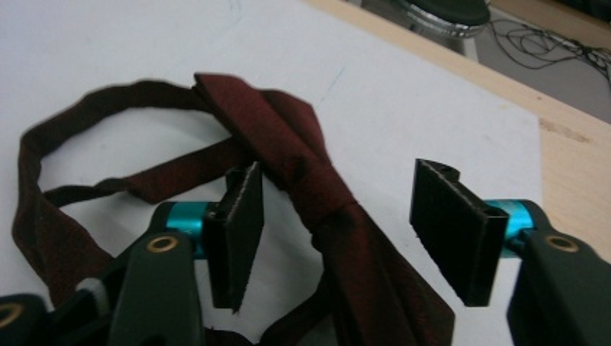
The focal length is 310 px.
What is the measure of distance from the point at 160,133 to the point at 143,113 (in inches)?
0.54

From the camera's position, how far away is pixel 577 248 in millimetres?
62

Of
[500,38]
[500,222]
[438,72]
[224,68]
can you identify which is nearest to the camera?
[500,222]

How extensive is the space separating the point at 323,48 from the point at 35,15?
5.99 inches

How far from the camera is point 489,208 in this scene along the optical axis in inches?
2.71

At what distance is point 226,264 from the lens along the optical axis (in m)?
0.066

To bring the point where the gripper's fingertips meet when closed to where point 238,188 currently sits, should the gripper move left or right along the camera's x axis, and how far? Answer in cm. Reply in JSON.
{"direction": "left", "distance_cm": 2.6}

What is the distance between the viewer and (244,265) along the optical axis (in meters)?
0.076

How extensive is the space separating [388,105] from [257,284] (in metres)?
0.121

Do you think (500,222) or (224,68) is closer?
(500,222)

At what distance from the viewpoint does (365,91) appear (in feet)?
0.589

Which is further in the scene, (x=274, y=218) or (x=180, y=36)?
(x=180, y=36)

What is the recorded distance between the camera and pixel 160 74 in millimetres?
153

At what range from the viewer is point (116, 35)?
162 millimetres

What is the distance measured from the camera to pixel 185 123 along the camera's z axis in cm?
13.9

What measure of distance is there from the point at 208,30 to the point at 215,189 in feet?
0.382

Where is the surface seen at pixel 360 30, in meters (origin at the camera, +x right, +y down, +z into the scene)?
(0.039, -0.098, 0.217)

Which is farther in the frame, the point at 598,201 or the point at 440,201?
the point at 598,201

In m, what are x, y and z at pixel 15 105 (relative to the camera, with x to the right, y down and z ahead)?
(-0.117, -0.027, 0.126)

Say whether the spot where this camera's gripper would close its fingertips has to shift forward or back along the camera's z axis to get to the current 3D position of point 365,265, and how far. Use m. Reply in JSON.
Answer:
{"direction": "back", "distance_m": 0.033}

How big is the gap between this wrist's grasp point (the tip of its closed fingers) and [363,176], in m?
0.038

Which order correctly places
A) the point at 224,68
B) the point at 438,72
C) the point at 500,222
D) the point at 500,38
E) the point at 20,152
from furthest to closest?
the point at 500,38, the point at 438,72, the point at 224,68, the point at 20,152, the point at 500,222

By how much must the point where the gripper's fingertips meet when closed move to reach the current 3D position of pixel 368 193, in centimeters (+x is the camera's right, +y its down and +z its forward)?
(1.9, 0.3, 2.8)

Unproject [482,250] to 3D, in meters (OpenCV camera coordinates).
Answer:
(0.038, 0.017, 0.067)

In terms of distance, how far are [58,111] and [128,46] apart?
0.051 metres

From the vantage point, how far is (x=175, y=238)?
2.49 inches

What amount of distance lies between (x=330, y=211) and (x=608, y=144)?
0.901 ft
